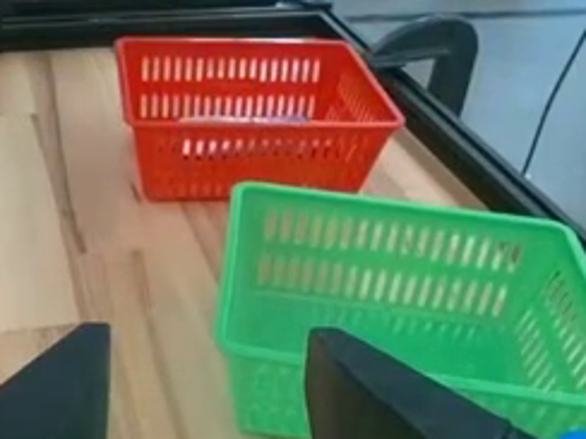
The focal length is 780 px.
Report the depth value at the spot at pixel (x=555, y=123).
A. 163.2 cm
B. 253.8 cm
B

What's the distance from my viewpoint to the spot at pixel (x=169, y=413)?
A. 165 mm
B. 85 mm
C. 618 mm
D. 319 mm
D

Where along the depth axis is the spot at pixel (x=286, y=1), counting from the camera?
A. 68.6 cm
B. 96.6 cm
A

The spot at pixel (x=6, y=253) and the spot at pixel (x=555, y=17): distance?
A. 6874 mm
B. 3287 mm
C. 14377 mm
B

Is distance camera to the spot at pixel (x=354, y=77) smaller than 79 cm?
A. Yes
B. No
A

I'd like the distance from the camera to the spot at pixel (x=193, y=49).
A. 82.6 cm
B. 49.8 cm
B

